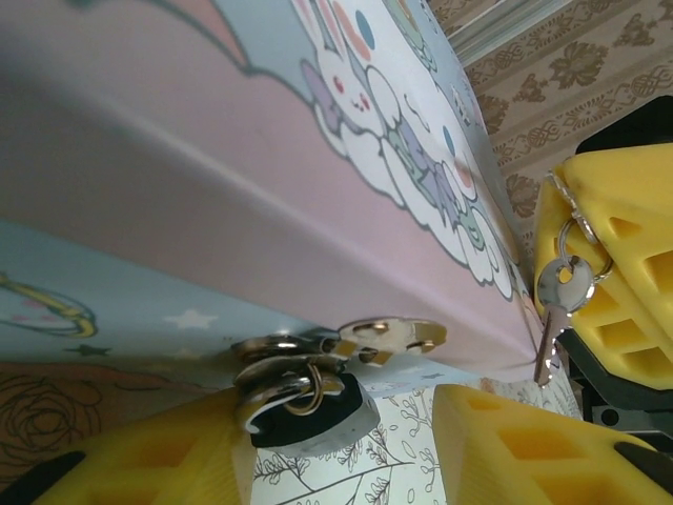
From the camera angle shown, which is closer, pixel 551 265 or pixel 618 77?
pixel 551 265

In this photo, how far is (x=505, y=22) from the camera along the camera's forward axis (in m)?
0.60

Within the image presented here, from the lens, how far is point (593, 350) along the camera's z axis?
108mm

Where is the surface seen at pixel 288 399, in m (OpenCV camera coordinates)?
(-0.010, 0.028, 0.078)

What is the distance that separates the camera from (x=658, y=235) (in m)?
0.09

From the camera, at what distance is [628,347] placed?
0.336 feet

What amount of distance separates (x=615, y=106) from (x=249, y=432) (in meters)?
0.64

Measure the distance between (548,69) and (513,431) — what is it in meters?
0.66

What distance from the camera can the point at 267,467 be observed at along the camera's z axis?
0.374ft

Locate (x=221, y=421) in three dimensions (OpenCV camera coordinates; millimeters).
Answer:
(-21, 30, 74)

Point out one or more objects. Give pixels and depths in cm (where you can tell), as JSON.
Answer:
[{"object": "padlock", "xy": [276, 377], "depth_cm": 7.9}, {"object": "tabletop", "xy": [406, 452], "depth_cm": 17.1}, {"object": "cartoon tin", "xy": [263, 157]}, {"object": "key", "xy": [550, 306], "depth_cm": 10.3}]

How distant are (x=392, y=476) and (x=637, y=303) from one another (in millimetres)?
110

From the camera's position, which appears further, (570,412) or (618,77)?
(618,77)

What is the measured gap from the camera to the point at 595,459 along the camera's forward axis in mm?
60

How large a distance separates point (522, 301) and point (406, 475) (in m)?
0.10

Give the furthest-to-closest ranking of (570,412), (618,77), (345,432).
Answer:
(618,77) > (570,412) > (345,432)

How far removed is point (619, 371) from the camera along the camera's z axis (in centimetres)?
10.7

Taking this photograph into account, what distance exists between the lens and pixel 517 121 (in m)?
0.61
